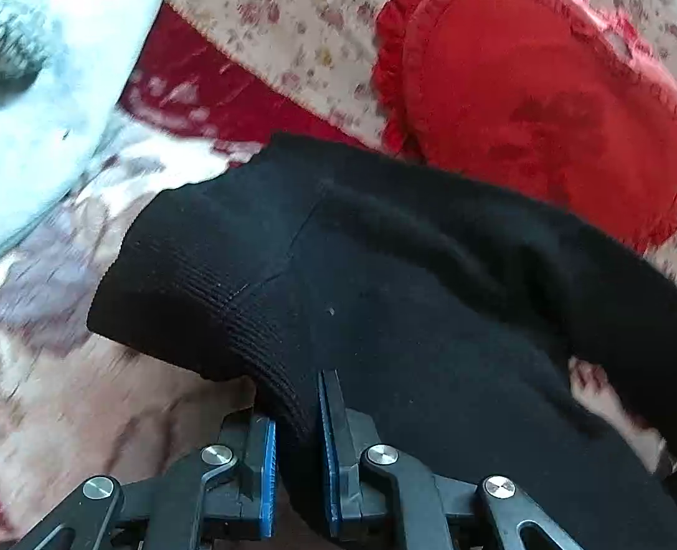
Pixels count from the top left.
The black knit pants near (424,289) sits 8 in from the camera.
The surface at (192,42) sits 12 in from the camera.
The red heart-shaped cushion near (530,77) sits 12 in from the camera.
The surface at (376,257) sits 8 in from the camera.
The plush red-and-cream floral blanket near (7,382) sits 5 in from the camera.
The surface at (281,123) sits 13 in from the camera.
